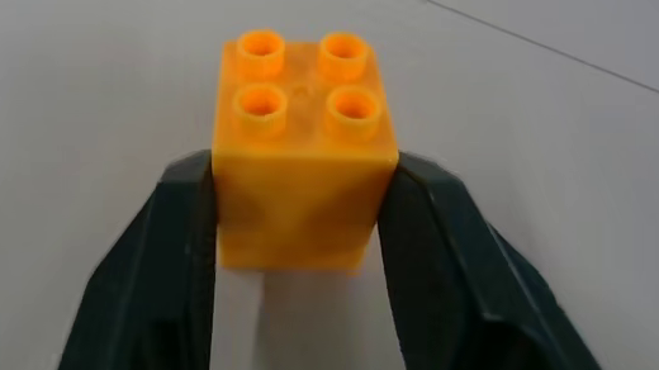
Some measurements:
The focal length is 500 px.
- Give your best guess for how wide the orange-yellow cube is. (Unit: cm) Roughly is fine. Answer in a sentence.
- Width-wise, the orange-yellow cube comes in at 3 cm.
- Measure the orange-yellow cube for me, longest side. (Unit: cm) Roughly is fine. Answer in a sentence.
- In the real world, the longest dimension of the orange-yellow cube is about 5 cm.
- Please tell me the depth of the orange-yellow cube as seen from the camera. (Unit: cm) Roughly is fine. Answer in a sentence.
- The camera is separated from the orange-yellow cube by 8 cm.
